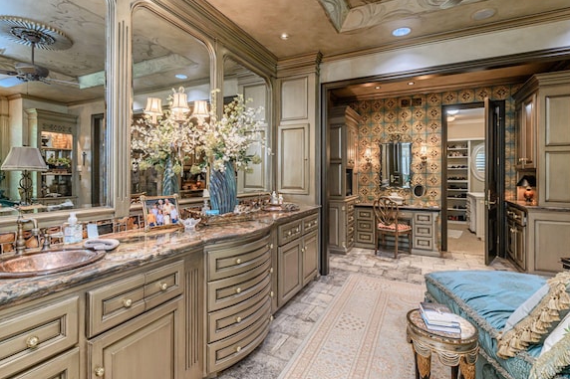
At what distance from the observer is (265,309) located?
231cm

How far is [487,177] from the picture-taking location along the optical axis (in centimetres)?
428

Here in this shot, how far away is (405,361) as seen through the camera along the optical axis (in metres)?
2.10

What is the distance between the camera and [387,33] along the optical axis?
10.8 feet

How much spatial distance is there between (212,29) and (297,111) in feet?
5.04

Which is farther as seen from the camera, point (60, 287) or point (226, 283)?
point (226, 283)

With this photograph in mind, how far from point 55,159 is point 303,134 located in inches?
111

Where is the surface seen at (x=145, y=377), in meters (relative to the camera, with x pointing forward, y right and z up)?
(1.43, -0.71, -0.97)

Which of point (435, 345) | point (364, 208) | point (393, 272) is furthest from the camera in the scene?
point (364, 208)

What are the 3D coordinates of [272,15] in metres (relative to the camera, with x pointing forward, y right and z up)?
(2.88, -0.12, 1.77)

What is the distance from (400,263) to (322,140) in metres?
2.46

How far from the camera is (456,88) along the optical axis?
16.8ft

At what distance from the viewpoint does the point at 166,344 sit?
156cm

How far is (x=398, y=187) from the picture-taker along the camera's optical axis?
18.7 feet

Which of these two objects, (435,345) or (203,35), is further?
(203,35)

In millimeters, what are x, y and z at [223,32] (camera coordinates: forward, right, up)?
(2971, -640, 1647)

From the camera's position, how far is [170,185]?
241cm

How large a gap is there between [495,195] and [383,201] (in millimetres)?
1739

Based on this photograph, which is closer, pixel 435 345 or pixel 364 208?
pixel 435 345

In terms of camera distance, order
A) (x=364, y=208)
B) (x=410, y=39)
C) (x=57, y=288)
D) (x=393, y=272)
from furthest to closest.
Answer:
1. (x=364, y=208)
2. (x=393, y=272)
3. (x=410, y=39)
4. (x=57, y=288)

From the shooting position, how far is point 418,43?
3428 millimetres

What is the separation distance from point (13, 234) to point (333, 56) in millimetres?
3768

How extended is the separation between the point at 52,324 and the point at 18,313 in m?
0.13
